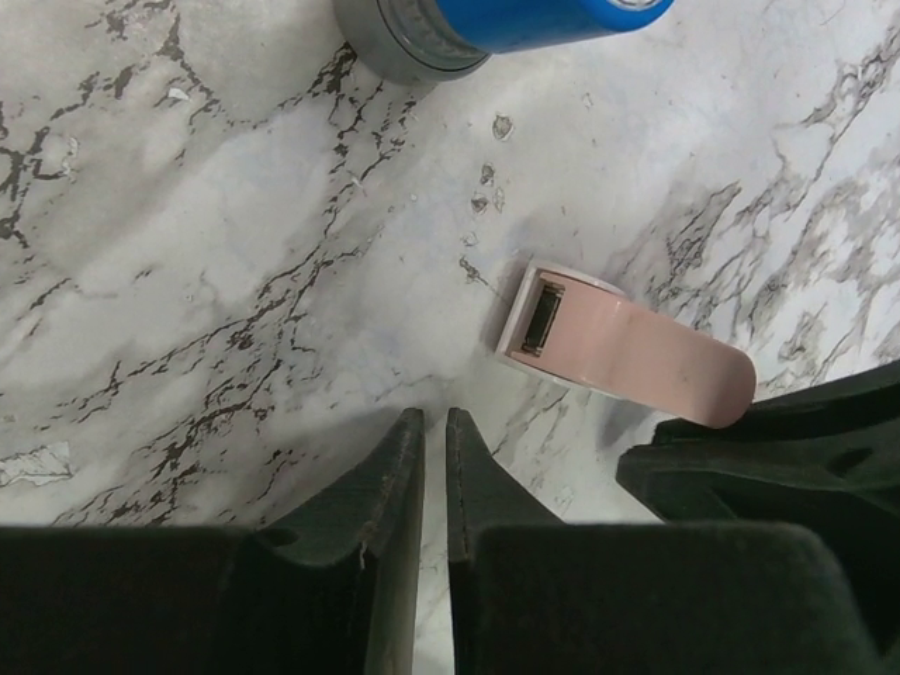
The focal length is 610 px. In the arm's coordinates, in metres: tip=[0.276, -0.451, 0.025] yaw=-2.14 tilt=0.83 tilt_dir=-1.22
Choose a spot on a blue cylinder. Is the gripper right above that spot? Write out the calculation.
Blue cylinder: at (502, 35)
Spot straight below the gripper: (420, 412)
Error right in the picture ≈ -0.012 m (as if seen from straight overhead; perspective puts the point's pixel right of the landing spot)
Error up in the picture ≈ 0.077 m
Picture right, in the arm's axes = (cos(yaw), sin(yaw)) = (cos(-2.14), sin(-2.14)) = (-0.539, -0.842)
Picture up, in the arm's axes = (-sin(yaw), cos(yaw)) = (0.842, -0.539)
Move = error right × picture right + error up × picture up = -0.012 × (-0.539, -0.842) + 0.077 × (0.842, -0.539) = (0.071, -0.031) m
Target = tip + move = (0.276, -0.451) + (0.071, -0.031) = (0.347, -0.482) m
Length of the move = √(0.071² + (-0.031)²) = 0.077 m
Lined up (within 0.02 m)? 0.077 ≥ 0.02, so no
